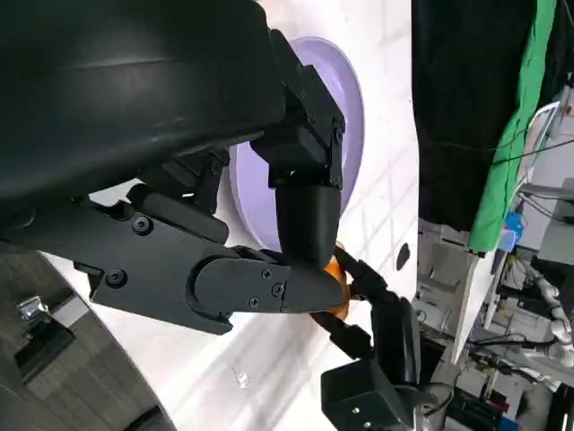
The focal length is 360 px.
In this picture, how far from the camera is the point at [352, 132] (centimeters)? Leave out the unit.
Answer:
38.5
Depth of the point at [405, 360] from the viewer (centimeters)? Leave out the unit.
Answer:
30.9
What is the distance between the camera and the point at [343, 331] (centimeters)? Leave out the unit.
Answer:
36.2
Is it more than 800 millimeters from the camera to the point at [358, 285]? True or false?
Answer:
false
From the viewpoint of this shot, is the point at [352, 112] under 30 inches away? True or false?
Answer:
true
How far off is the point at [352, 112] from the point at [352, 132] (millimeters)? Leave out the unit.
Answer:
22
